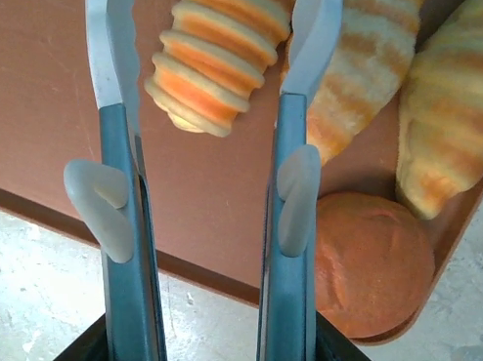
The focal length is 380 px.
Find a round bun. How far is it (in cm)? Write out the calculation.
Location: (371, 263)
Endpoints: (374, 196), (374, 336)
Size in the image = 336 - 196 = 140 px
True size ~ 8.6 cm
Depth = focal length * true size / size in the image = 380 * 8.6 / 140 = 23.3 cm
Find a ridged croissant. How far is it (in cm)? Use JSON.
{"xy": [219, 54], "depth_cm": 20.0}
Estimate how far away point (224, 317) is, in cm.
27.5
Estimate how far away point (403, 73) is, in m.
0.207
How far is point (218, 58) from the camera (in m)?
0.201
